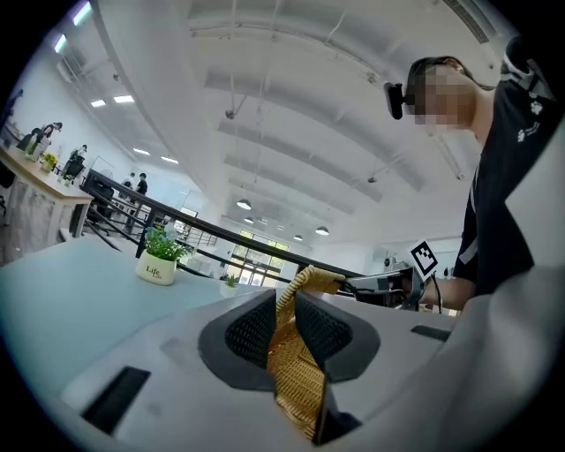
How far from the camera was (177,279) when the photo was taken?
1.245 ft

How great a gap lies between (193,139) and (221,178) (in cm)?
246.4

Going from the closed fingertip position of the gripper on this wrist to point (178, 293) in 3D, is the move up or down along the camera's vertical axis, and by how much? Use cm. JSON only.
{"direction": "down", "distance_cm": 15.1}

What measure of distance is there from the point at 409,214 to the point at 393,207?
0.644 m

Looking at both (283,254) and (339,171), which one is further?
(339,171)

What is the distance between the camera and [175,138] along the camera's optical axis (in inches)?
81.42

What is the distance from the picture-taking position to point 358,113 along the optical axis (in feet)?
6.169

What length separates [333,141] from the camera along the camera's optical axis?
2750 millimetres

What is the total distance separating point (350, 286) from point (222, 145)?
491.3 centimetres

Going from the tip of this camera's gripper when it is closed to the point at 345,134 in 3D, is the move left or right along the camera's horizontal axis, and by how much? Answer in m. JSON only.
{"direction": "right", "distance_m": 1.205}

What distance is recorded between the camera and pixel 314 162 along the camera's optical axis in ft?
11.793

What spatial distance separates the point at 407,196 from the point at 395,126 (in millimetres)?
2301

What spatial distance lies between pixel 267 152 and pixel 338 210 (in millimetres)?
3539

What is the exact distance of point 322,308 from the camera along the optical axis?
0.241 feet

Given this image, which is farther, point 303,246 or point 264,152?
point 303,246

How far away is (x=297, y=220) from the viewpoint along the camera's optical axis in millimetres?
6677

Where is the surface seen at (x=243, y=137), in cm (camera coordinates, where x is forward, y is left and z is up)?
(329.2, 119.3, 245.7)

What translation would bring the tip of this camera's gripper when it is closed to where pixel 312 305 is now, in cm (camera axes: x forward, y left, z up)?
(-2.7, -1.1, -0.2)

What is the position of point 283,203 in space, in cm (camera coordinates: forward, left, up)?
(599.8, 7.6, 93.8)

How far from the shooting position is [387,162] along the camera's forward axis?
246.4 cm

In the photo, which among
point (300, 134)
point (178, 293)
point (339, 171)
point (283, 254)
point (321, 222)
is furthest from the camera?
point (321, 222)

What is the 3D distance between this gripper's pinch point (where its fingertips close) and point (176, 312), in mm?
323

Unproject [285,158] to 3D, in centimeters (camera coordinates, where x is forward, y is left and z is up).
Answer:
(378.4, -0.2, 198.2)

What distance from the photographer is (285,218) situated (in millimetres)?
6600

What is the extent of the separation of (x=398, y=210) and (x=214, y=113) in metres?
5.675

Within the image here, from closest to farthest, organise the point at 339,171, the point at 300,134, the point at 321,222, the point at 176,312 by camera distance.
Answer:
the point at 176,312 → the point at 300,134 → the point at 339,171 → the point at 321,222
